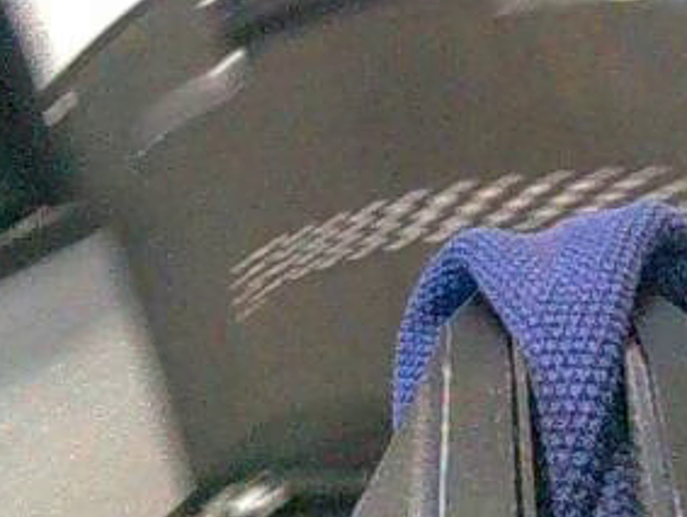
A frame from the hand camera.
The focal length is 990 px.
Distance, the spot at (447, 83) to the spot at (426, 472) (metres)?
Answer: The distance is about 0.355 metres.
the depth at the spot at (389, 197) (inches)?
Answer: Around 18.1 inches.
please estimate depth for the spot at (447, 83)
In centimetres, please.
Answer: I'd estimate 41.7 centimetres.
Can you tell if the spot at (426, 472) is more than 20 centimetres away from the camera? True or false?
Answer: False
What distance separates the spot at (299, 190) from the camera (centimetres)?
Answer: Roughly 48.9 centimetres.
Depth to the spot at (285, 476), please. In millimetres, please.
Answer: Looks like 573 millimetres.
